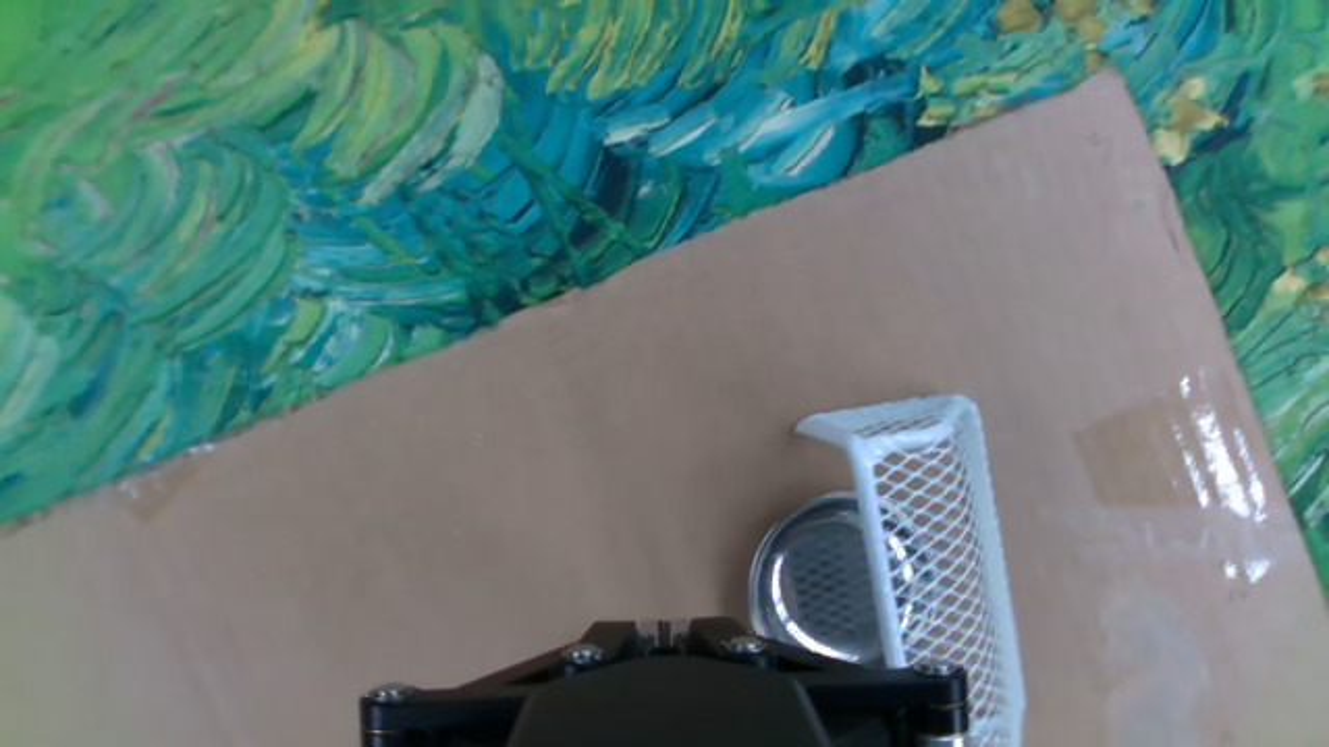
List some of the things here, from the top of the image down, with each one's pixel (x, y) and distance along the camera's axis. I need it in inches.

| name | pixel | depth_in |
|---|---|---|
| brown cardboard sheet | [626, 447] | 11.9 |
| white metal mesh basket | [920, 465] | 12.1 |
| round silver metal bowl | [810, 577] | 12.1 |

